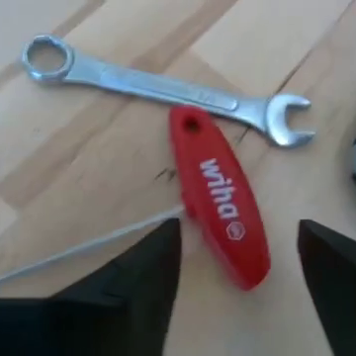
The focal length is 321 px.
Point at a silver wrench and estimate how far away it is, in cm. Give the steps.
Pixel: (157, 84)
Endpoints: (22, 56), (287, 120)
Apparent size = sqrt((287 - 22)**2 + (120 - 56)**2) = 273 px
True size ~ 11.8 cm
Distance from the camera = focal length * true size / apparent size = 321 * 11.8 / 273 = 13.9 cm
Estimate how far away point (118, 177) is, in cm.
13.2
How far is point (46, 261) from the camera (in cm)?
12.1
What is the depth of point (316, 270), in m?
0.091
